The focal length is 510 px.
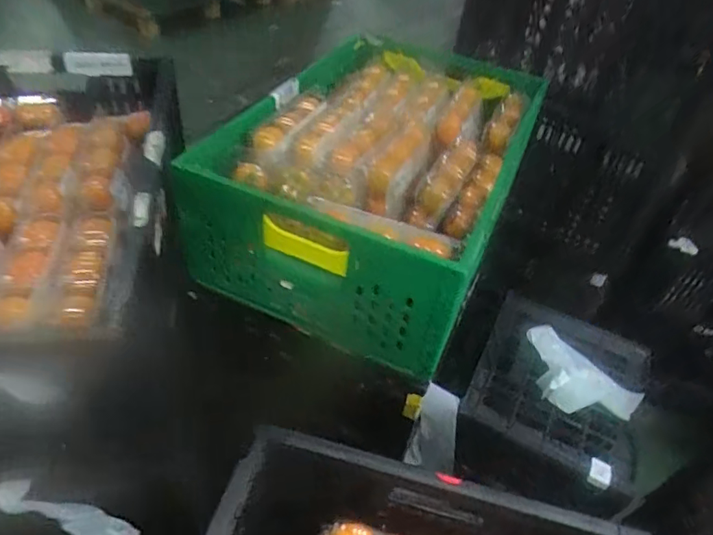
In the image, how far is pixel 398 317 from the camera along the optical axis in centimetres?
66.4

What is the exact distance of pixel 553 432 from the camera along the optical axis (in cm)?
87.2

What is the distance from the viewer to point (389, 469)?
1.677 ft

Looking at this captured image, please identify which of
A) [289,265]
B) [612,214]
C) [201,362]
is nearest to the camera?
[289,265]

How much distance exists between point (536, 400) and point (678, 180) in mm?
607

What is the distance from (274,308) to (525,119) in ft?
1.784

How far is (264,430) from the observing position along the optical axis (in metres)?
0.516

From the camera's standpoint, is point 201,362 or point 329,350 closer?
point 329,350

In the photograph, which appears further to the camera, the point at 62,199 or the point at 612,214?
the point at 612,214

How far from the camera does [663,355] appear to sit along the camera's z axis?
54.57 inches

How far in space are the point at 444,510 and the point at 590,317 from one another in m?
0.989

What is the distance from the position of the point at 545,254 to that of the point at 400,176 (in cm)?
67.3

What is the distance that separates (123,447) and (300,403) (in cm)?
26.1

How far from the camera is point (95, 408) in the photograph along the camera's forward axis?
0.691 meters

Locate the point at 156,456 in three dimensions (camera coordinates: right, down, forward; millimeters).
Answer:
(-296, 278, 757)

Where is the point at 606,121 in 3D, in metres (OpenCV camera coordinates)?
(0.536, -0.313, 1.100)

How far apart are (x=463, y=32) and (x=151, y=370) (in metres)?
0.905

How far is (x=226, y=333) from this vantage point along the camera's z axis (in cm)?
84.1

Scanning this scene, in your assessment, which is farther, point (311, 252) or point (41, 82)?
point (41, 82)

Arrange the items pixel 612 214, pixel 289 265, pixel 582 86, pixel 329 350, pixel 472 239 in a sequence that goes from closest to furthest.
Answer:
pixel 472 239, pixel 289 265, pixel 329 350, pixel 582 86, pixel 612 214

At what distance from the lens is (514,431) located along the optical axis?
855mm

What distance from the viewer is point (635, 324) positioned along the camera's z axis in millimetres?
1354

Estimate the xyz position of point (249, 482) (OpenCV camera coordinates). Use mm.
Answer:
(-104, 209, 500)
